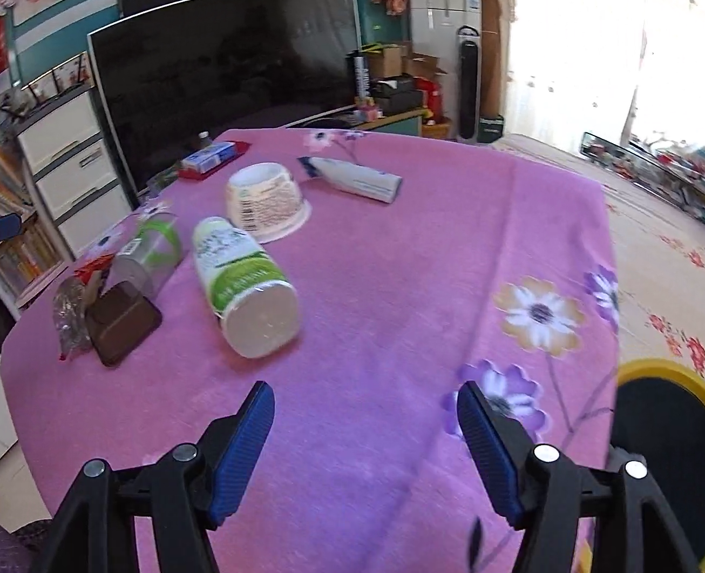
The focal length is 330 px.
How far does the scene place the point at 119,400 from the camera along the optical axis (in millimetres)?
191

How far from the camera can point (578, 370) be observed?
0.17 meters

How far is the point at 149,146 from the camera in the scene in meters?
1.21

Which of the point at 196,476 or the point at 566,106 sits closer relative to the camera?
the point at 196,476

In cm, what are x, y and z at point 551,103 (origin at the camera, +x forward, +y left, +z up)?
(193.9, -151.5, 144.6)

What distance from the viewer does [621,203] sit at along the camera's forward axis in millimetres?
1295

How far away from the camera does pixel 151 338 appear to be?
0.760 feet

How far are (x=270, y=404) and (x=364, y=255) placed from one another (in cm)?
18.2

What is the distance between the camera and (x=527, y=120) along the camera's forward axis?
2167 millimetres

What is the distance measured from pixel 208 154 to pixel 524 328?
0.48m

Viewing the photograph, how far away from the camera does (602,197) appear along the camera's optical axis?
11.49 inches

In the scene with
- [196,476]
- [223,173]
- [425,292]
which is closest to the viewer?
[196,476]

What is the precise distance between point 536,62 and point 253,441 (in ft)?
9.46

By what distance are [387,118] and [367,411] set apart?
1.91 meters

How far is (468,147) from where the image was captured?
377 millimetres

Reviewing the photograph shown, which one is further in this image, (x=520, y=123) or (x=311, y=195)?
(x=520, y=123)

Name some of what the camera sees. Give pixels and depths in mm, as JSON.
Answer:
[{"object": "bottle", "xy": [243, 280], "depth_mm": 182}]

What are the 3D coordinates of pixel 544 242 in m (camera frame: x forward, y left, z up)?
(0.265, -0.174, 0.042)
